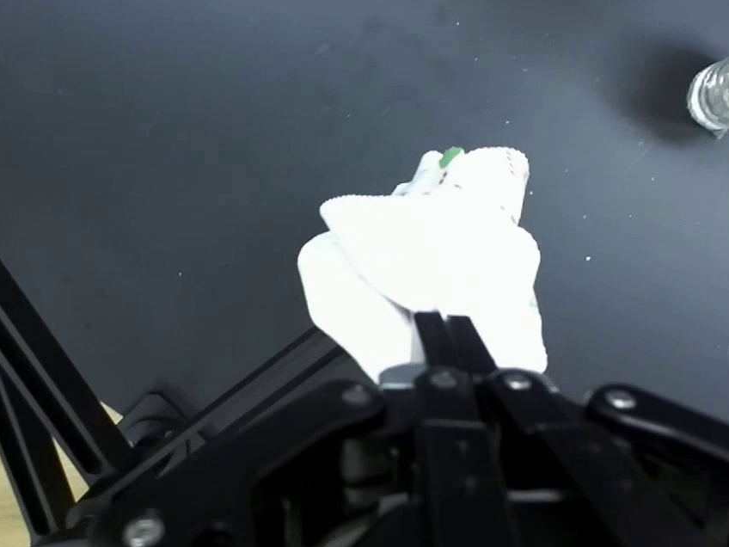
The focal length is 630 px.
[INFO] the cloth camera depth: 18.4 cm
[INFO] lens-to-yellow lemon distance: yellow lemon not found
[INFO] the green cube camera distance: green cube not found
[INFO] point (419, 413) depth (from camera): 11.3 cm
